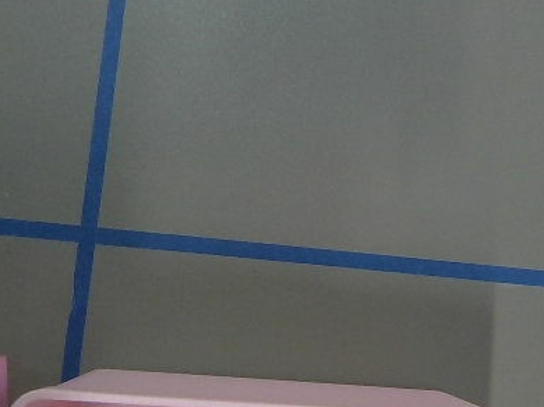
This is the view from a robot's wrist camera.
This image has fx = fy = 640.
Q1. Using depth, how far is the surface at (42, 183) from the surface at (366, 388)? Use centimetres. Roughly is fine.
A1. 23cm

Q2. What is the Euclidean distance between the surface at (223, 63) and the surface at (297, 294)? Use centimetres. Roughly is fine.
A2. 15cm

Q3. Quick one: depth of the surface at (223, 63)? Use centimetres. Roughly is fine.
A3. 40cm

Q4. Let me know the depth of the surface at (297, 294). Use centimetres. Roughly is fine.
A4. 40cm

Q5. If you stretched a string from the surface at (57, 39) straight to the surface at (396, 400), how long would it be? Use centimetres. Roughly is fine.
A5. 29cm

